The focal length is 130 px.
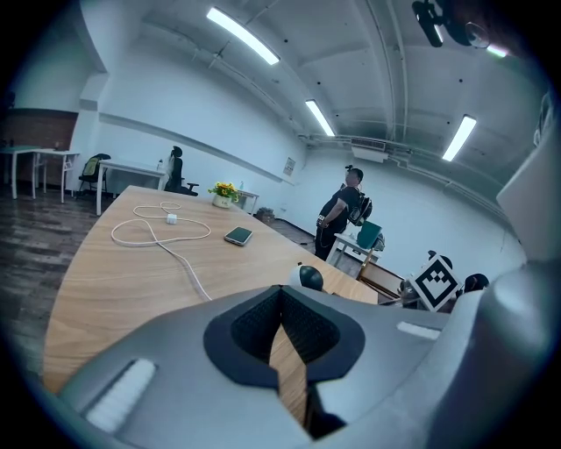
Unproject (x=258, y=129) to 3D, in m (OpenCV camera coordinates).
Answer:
(-0.550, -2.390, 2.993)

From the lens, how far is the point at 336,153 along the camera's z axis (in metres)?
3.942

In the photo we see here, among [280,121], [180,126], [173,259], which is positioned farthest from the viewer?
[280,121]

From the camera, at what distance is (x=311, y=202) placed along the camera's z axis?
4.359m

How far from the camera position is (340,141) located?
3.310 meters

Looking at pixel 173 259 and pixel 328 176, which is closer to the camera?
pixel 173 259

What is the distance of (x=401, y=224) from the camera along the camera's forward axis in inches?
105.10

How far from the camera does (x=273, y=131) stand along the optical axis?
3.338 m

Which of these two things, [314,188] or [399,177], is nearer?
[399,177]

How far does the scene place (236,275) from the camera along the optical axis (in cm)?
30.5

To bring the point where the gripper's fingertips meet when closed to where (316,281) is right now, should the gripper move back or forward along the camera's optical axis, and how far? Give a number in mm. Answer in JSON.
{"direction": "forward", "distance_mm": 110}

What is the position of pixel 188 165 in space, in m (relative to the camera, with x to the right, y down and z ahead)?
(-1.890, -1.185, 2.335)

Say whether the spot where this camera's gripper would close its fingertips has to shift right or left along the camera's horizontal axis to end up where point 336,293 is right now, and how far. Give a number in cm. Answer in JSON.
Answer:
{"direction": "right", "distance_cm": 17.0}

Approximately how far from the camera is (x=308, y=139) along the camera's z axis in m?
4.059

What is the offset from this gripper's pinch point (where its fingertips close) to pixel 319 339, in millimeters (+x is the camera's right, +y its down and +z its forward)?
(16, 18, -47)

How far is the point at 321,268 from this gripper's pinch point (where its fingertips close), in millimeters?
456

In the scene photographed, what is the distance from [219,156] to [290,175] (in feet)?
8.303

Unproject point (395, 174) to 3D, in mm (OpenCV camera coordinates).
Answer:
(3155, -1303, 2808)

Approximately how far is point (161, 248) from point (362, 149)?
3.981 meters

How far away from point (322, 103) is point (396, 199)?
3.006 m

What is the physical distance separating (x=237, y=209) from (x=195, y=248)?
0.702m

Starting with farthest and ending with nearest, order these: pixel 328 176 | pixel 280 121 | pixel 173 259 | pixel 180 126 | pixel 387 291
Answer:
pixel 328 176, pixel 280 121, pixel 180 126, pixel 387 291, pixel 173 259

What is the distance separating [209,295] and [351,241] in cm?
162.6

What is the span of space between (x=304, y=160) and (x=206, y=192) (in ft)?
11.888

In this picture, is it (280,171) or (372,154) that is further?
(280,171)

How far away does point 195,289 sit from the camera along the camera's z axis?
0.707ft

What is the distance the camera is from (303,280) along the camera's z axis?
8.51 inches
